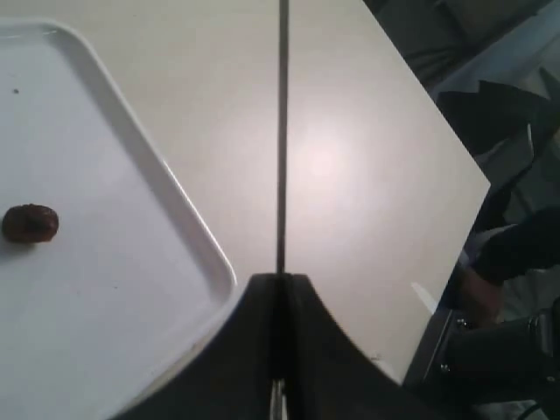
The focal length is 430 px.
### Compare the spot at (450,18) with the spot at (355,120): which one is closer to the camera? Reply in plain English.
The spot at (450,18) and the spot at (355,120) differ in depth, and the closer of them is the spot at (355,120).

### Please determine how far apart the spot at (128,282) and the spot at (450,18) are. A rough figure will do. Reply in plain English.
The actual distance between the spot at (128,282) and the spot at (450,18) is close to 3481 mm.

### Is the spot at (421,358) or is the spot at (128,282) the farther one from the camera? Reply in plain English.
Checking the spot at (421,358) against the spot at (128,282), the farther from the camera turns out to be the spot at (421,358).

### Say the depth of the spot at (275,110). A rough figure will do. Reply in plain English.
The distance from the camera to the spot at (275,110) is 476 mm.

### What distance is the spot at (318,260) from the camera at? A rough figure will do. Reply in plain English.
The camera is separated from the spot at (318,260) by 416 mm.

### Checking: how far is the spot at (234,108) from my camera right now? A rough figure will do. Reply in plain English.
As far as I can tell, the spot at (234,108) is 435 mm from the camera.

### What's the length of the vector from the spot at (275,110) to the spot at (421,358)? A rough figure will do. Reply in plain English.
As the crow flies, the spot at (275,110) to the spot at (421,358) is 297 mm.

